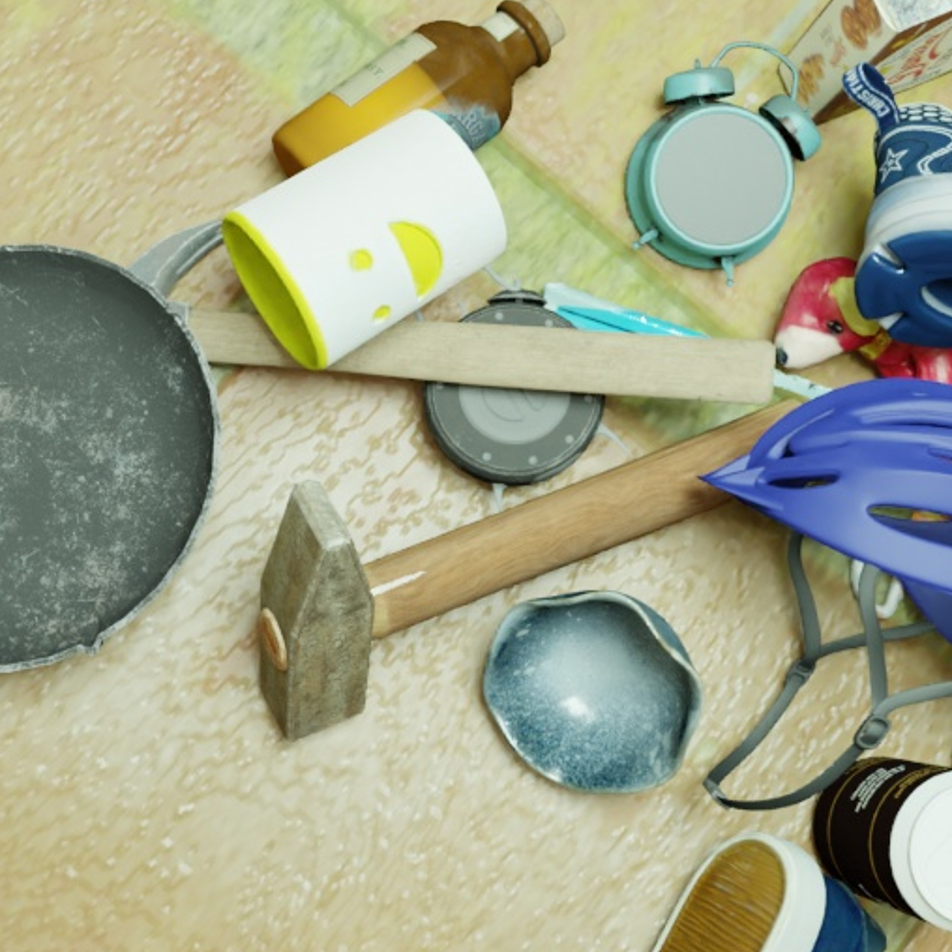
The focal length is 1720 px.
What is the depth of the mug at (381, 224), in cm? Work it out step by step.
Opposite edges: (254, 309), (487, 176)
Physical size across the view ≈ 12.4 cm
Size in pixels = √((487 − 254)² + (309 − 176)²) = 268 px
Depth = focal length × physical size / size in pixels = 1720 × 12.4 / 268 = 79.6 cm
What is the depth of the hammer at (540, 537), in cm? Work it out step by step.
Opposite edges: (268, 707), (795, 404)
Physical size across the view ≈ 29.3 cm
Size in pixels = √((795 − 268)² + (707 − 404)²) = 608 px
Depth = focal length × physical size / size in pixels = 1720 × 29.3 / 608 = 82.9 cm
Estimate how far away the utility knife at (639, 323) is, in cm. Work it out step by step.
Opposite edges: (543, 295), (822, 395)
Physical size across the view ≈ 15.2 cm
Size in pixels = √((822 − 543)² + (395 − 295)²) = 296 px
Depth = focal length × physical size / size in pixels = 1720 × 15.2 / 296 = 88.3 cm
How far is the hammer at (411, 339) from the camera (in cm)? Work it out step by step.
Opposite edges: (134, 262), (764, 400)
Physical size across the view ≈ 31.2 cm
Size in pixels = √((764 − 134)² + (400 − 262)²) = 645 px
Depth = focal length × physical size / size in pixels = 1720 × 31.2 / 645 = 83.2 cm
